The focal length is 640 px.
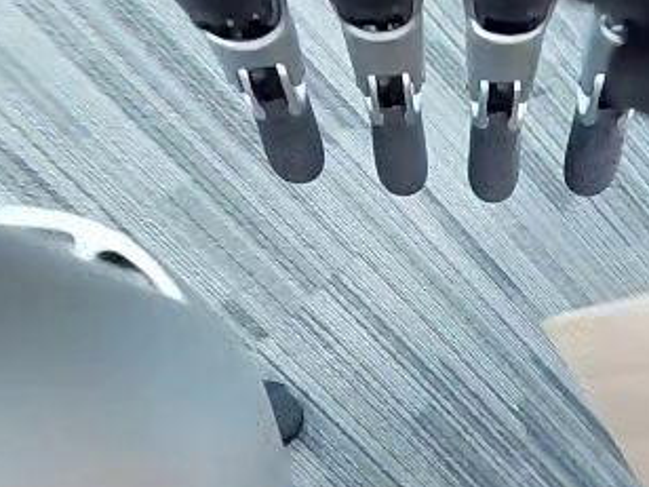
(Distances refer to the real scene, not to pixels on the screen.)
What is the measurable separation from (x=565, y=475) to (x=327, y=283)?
31.6cm

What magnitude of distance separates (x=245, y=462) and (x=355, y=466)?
1.537ft

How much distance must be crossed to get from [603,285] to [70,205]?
52.1cm

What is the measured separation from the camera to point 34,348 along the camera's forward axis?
11.5cm

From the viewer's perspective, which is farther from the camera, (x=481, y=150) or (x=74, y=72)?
(x=74, y=72)

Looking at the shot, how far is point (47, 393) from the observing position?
111mm

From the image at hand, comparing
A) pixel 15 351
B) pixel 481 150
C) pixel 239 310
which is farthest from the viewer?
pixel 239 310

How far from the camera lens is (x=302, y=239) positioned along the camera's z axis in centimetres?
61.8

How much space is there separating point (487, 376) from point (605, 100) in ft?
1.731

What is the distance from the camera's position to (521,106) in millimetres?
151

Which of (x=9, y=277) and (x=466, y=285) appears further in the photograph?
(x=466, y=285)

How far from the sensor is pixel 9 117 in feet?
1.961

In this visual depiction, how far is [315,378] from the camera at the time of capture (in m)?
0.592

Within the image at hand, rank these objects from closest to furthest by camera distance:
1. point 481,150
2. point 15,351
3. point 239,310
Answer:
point 15,351, point 481,150, point 239,310

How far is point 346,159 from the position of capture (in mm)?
644

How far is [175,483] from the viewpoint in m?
0.117

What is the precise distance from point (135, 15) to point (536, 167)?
407 millimetres

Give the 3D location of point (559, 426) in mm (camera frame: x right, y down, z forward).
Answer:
(242, 192, 622)

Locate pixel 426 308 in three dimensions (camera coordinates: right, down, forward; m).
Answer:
(0.100, 0.064, 0.625)

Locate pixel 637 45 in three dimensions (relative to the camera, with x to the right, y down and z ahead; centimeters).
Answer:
(2.7, -1.8, 5.3)

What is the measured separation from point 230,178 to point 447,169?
21.3 centimetres

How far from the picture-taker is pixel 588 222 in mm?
682
